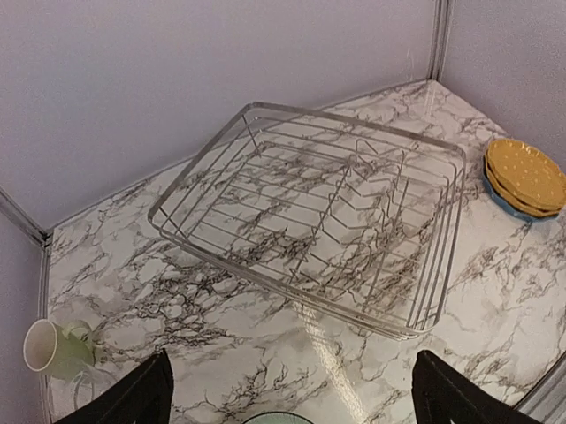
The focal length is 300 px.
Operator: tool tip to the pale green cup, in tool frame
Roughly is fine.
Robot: 320mm left, 205mm down and 126mm forward, relative to the hand.
